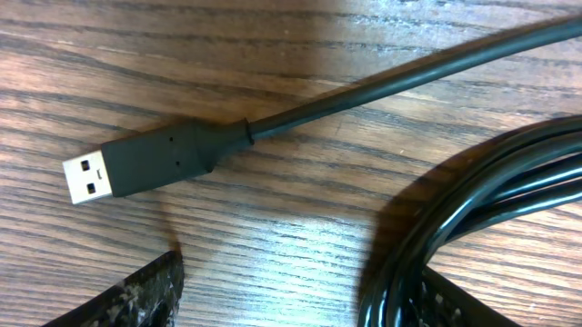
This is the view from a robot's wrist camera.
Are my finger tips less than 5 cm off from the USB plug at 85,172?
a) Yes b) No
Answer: b) No
